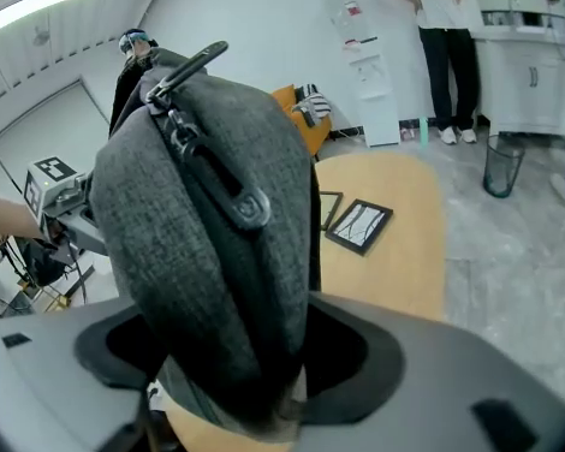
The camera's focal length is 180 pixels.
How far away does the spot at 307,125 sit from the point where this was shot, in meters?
The camera is 1.269 m from the spot at 307,125.
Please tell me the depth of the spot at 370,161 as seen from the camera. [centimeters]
Around 60.0 cm.
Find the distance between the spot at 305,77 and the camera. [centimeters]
It's about 140.5 cm away.
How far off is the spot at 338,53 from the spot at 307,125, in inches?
Around 29.4 in, point to point.
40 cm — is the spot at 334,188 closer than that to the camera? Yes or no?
no
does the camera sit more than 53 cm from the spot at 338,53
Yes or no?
yes
